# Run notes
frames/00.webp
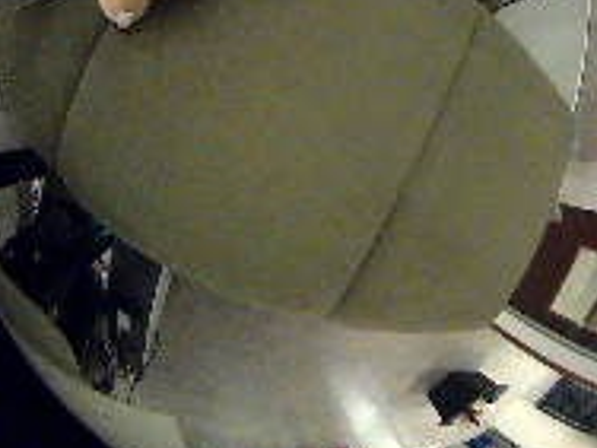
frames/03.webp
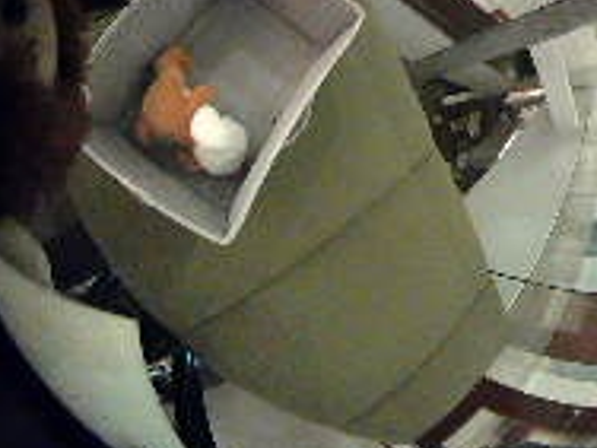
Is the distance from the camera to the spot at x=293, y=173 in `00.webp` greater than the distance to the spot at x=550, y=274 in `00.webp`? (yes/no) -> No
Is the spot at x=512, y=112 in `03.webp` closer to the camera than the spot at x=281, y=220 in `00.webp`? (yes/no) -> No
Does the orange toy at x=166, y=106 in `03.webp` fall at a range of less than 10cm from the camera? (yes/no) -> No
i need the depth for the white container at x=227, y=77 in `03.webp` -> 36.2cm
